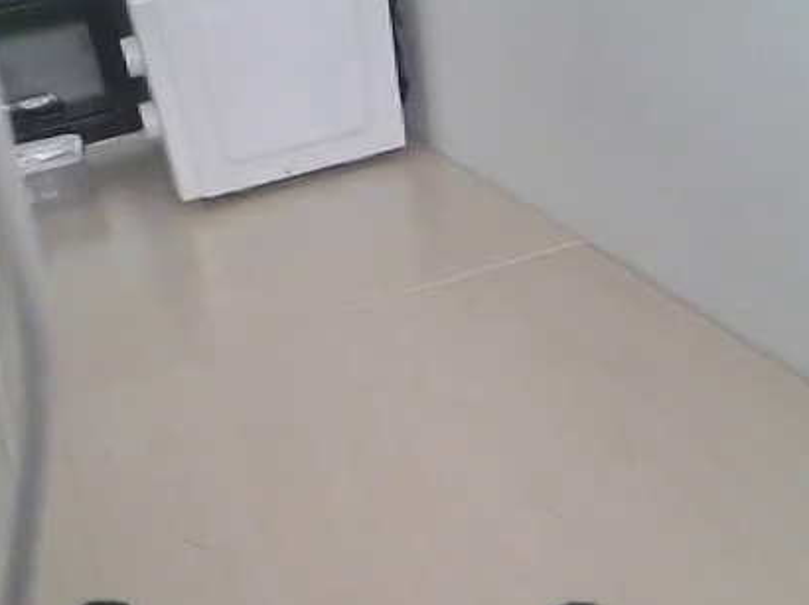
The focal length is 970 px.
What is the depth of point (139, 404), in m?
0.81
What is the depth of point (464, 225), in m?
1.05
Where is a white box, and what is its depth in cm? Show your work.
Pixel: (273, 67)
Endpoints: (148, 86), (395, 53)
Span in pixels = √((395 − 148)² + (86 − 53)²) = 249 px
True span ≈ 31.3 cm
Distance from the camera = focal length × true span / span in pixels = 970 × 31.3 / 249 = 121.9 cm
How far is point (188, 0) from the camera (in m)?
1.13
